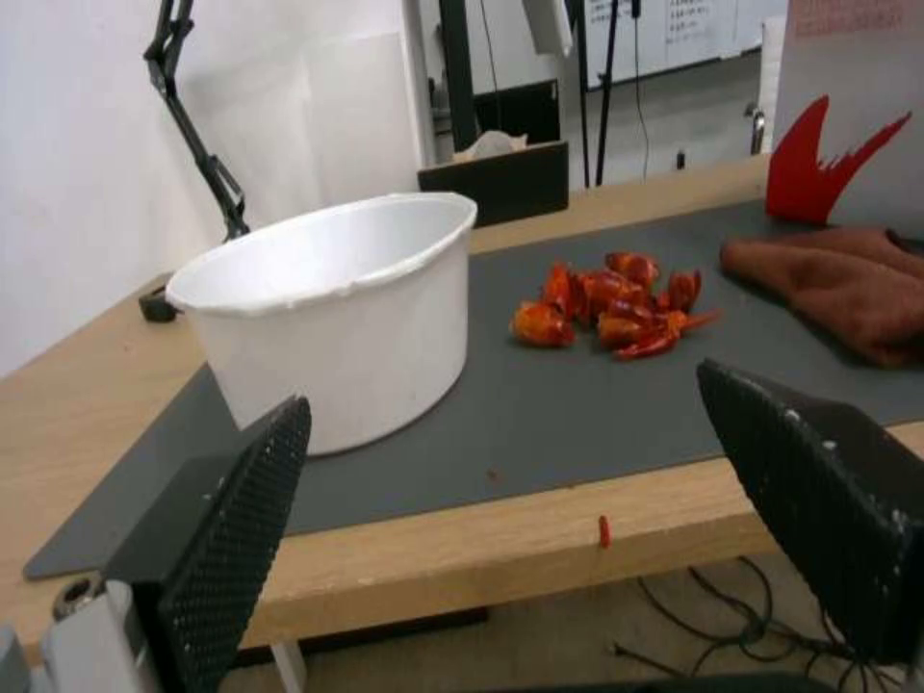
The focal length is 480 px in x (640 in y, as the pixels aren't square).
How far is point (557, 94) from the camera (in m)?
2.319
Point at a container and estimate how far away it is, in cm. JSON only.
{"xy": [336, 310], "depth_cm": 27.0}
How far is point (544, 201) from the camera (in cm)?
72.4
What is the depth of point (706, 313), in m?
0.395
